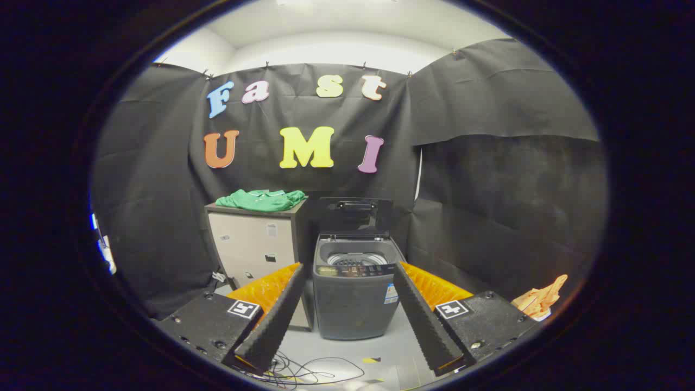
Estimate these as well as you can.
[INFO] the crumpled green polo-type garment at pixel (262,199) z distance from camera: 0.62 m.
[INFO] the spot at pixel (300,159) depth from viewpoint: 1.07 m.
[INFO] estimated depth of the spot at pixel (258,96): 0.90 m.
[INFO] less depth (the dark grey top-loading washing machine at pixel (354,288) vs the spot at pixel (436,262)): The dark grey top-loading washing machine at pixel (354,288).
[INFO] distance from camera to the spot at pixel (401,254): 0.72 m.
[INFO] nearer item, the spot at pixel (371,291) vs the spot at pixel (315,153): The spot at pixel (371,291).
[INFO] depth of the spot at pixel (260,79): 0.86 m.
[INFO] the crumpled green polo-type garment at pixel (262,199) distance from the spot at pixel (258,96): 0.94 m.
